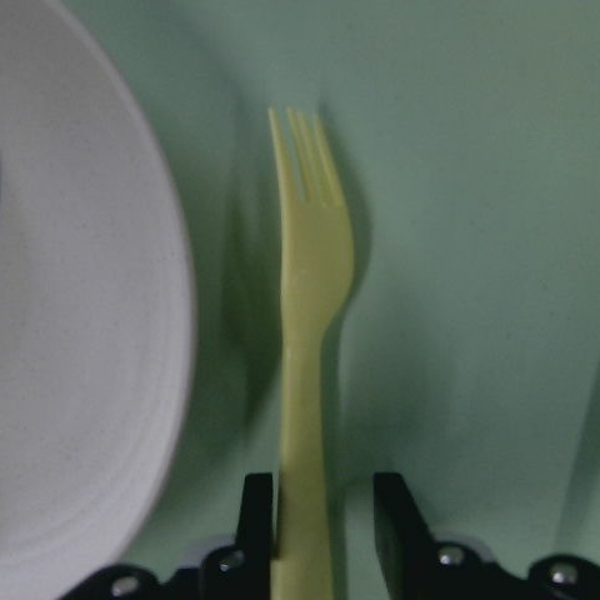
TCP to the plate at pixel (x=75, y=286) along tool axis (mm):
12
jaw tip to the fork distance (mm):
80
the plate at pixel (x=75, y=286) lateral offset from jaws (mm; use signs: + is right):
-71
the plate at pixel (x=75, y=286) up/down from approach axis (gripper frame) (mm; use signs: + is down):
-61
